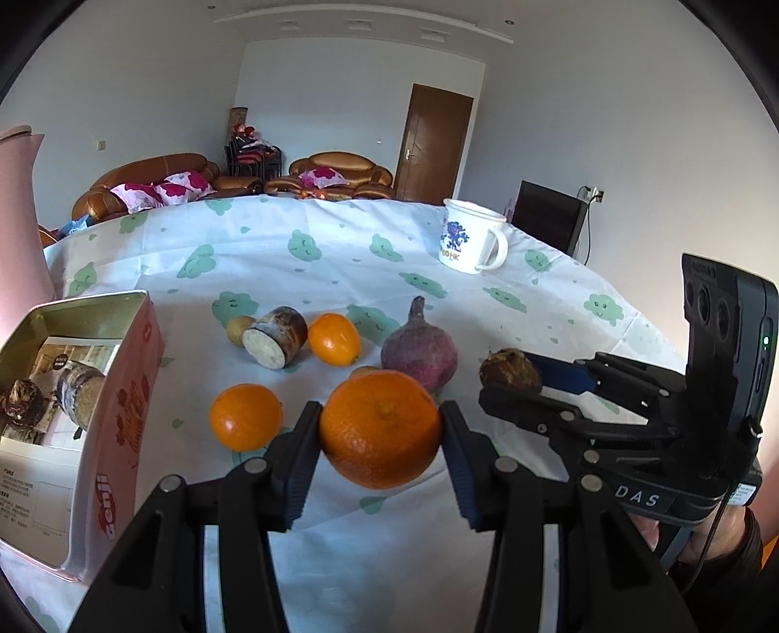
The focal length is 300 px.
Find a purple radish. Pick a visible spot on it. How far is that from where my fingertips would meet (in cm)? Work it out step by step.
Where the fingertips would meet: pixel (380, 410), depth ≈ 13.1 cm
Purple radish: pixel (419, 354), depth ≈ 17.8 cm
Ahead = object depth − fingertip depth = 17.8 − 13.1 = 4.7 cm
Right of the fingertips ≈ 2.3 cm
Down from the fingertips ≈ -2.2 cm
Total distance = √(ahead² + right² + down²) = √(4.7² + 2.3² + (-2.2)²) = 5.7 cm
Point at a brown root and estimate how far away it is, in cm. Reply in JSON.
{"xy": [509, 368], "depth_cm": 14.9}
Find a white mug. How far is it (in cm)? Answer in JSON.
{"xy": [468, 239], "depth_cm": 39.7}
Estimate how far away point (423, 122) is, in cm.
343.4
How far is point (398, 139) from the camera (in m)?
3.566
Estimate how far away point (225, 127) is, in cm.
309.2
